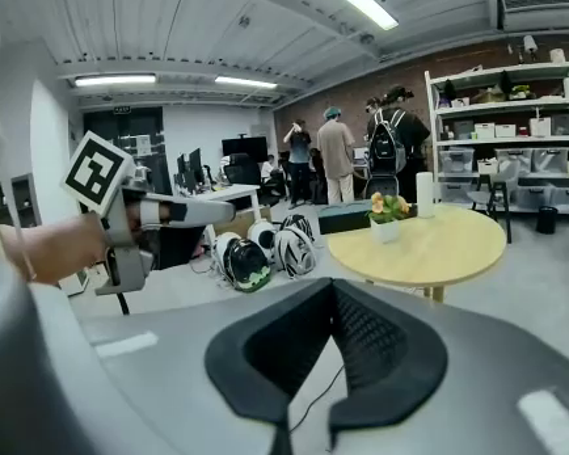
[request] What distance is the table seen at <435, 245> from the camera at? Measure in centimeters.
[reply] 45.9 centimeters.
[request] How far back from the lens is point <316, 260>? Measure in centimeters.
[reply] Estimated at 197.1 centimeters.
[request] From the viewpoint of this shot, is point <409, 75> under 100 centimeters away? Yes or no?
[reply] No.
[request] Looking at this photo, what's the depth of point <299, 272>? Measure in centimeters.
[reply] It's 173.5 centimeters away.
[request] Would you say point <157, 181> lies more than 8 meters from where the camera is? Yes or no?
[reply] No.
